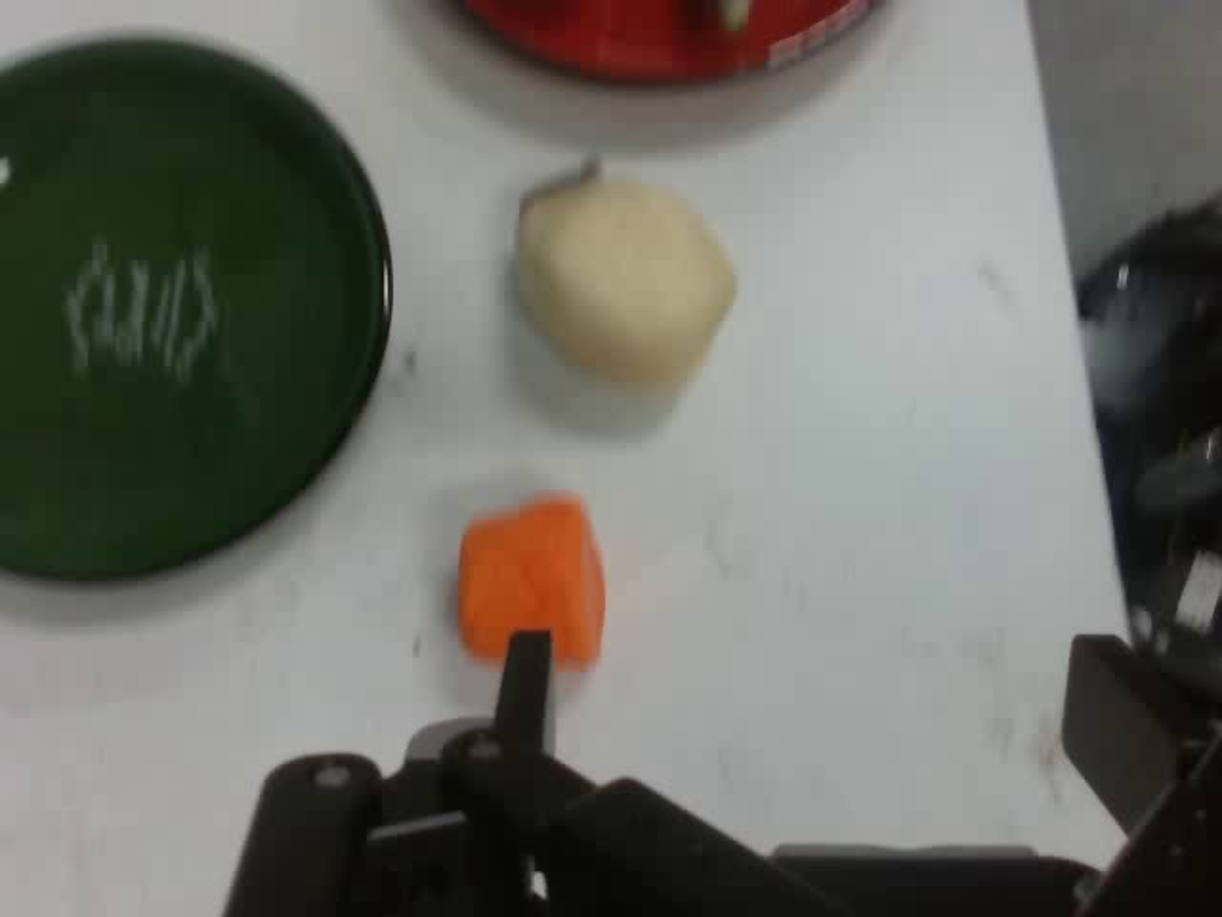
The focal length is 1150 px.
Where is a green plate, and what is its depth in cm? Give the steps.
Location: (113, 459)
Opposite edges: (196, 44), (196, 558)
Apparent span = 558 - 44 = 514 px
Physical span ≈ 20.6 cm
Distance = focal length · physical span / apparent span = 1150 · 20.6 / 514 = 46.1 cm
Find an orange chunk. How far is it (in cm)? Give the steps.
Location: (535, 581)
Opposite edges: (457, 583), (604, 583)
Apparent span = 604 - 457 = 147 px
Physical span ≈ 5.5 cm
Distance = focal length · physical span / apparent span = 1150 · 5.5 / 147 = 43.0 cm
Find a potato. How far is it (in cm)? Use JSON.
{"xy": [627, 281], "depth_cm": 42.3}
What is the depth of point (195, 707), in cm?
45.5
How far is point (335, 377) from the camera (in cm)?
45.9
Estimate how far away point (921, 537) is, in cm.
46.5
